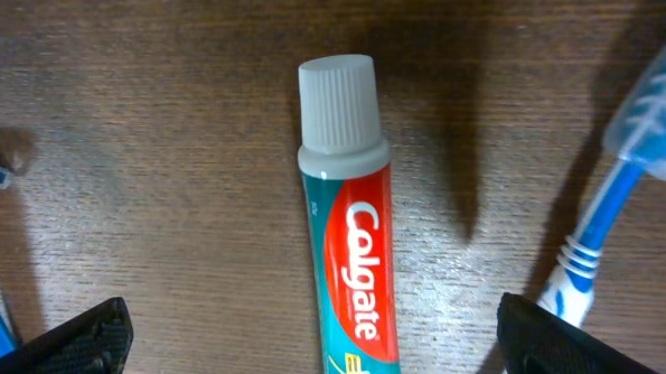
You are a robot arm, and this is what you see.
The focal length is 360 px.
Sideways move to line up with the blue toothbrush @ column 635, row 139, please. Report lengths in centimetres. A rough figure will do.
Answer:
7 to the right
